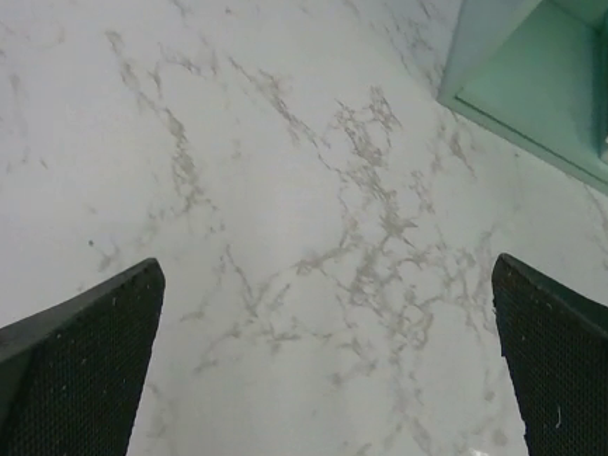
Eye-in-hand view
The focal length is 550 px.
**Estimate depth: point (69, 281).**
Approx. 35.6 centimetres.

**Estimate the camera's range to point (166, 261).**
Approx. 38.1 centimetres.

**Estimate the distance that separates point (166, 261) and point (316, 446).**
Approx. 15.8 centimetres.

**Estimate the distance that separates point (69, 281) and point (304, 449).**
Approx. 18.4 centimetres.

